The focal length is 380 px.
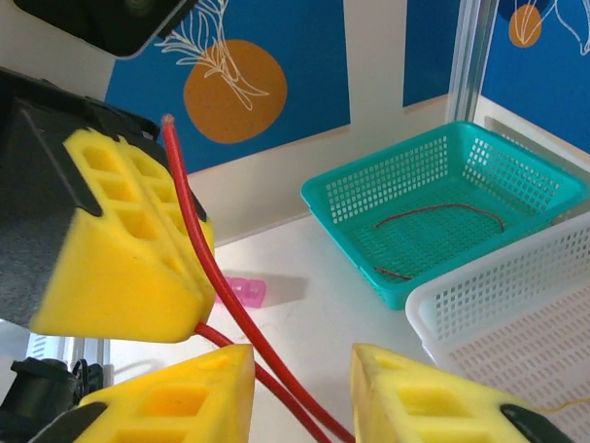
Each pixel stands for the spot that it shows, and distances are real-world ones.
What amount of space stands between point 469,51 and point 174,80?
50.0 centimetres

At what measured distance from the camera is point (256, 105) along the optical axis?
2.016 ft

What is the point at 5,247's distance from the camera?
0.316 ft

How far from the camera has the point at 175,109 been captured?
0.575 meters

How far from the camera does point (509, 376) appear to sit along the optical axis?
1.477ft

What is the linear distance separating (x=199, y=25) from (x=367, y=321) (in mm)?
470

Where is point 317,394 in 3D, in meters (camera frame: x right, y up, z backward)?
(0.028, -0.217, -0.475)

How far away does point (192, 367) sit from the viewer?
0.077 m

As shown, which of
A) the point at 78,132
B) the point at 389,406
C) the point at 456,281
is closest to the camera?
the point at 389,406

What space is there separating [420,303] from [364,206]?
10.99 inches

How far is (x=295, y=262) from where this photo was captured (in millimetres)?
641

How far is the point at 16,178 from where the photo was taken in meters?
0.096

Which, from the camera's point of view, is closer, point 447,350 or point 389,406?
point 389,406

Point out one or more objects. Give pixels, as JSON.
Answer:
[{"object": "dark red wire", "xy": [439, 206]}, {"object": "red cable", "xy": [250, 333]}]

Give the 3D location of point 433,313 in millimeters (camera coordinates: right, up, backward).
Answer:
(165, -109, -453)

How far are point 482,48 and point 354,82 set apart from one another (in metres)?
0.233

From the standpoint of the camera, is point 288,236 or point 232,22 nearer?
point 232,22

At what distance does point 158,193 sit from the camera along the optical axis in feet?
0.411
